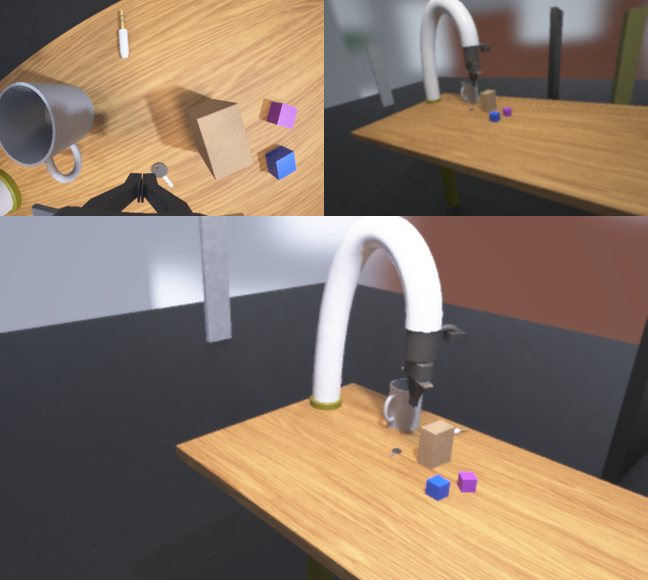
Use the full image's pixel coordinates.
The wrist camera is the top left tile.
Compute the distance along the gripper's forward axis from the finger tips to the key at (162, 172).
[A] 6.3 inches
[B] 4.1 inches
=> [B] 4.1 inches
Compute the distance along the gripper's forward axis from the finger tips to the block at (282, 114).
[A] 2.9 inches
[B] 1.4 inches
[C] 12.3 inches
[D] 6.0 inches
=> [A] 2.9 inches
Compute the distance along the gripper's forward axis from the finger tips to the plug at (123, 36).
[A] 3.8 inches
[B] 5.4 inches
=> [A] 3.8 inches
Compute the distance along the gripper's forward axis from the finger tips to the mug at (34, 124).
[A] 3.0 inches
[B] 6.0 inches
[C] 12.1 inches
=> [A] 3.0 inches
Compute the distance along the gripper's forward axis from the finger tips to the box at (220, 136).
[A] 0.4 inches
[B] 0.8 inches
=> [B] 0.8 inches
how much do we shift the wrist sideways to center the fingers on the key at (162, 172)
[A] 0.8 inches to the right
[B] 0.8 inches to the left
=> [A] 0.8 inches to the right
